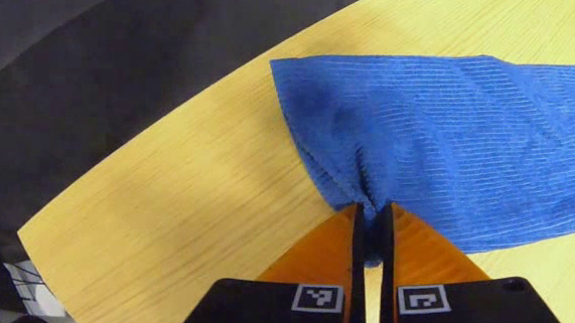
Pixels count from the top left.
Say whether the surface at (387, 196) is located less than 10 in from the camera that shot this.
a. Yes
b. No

a

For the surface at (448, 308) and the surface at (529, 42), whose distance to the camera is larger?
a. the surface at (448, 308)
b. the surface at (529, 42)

b

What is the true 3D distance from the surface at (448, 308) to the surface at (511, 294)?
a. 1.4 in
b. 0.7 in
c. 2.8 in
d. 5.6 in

b

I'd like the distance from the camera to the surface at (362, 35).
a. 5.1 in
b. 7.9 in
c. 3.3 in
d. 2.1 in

b

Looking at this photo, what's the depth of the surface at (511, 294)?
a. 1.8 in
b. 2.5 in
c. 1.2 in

b

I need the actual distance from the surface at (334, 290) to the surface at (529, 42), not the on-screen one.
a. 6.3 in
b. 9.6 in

b

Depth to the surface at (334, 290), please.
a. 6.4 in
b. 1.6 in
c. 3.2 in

c

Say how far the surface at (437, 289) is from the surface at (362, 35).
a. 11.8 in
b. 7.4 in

b

